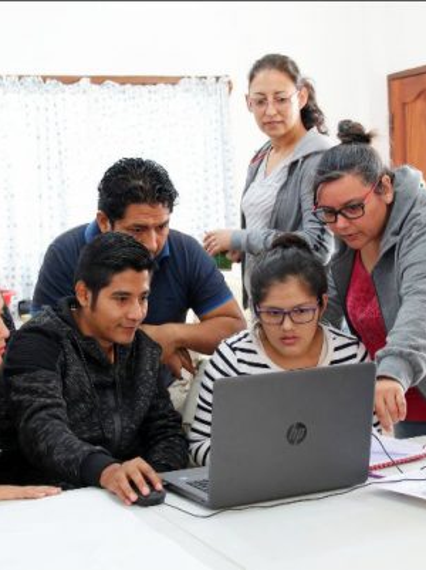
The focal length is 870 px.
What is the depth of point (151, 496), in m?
1.505
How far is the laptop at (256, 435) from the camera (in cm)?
146.8
